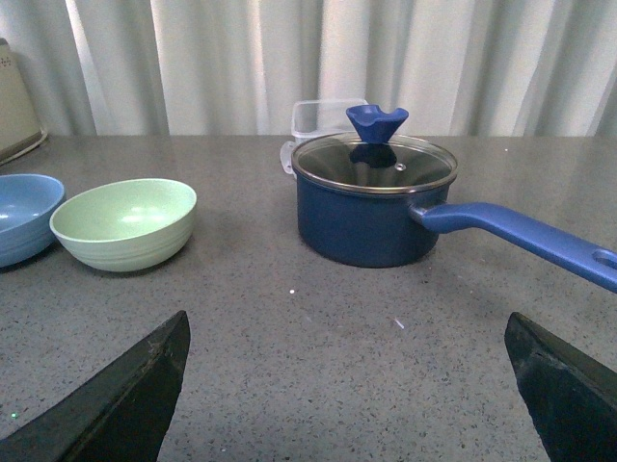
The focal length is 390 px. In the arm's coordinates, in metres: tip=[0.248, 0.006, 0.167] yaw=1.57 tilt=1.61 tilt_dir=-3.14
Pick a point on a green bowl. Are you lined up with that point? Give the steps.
Green bowl: pixel (129, 225)
Spot straight below the gripper: below the picture
Gap right in the picture ≈ -0.216 m
Gap up in the picture ≈ 0.309 m
Picture right, in the arm's axes = (cos(yaw), sin(yaw)) = (cos(1.57), sin(1.57)) = (0.001, 1.000)
Picture up, in the arm's axes = (-sin(yaw), cos(yaw)) = (-1.000, 0.001)
Move = gap right * picture right + gap up * picture up = -0.216 * (0.001, 1.000) + 0.309 * (-1.000, 0.001) = (-0.309, -0.216) m
Target = tip + move = (0.248, 0.006) + (-0.309, -0.216) = (-0.061, -0.210) m
Distance to move = sqrt((-0.309)^2 + (-0.216)^2) = 0.377 m
Lined up (within 0.02 m)? 0.377 >= 0.02, so no
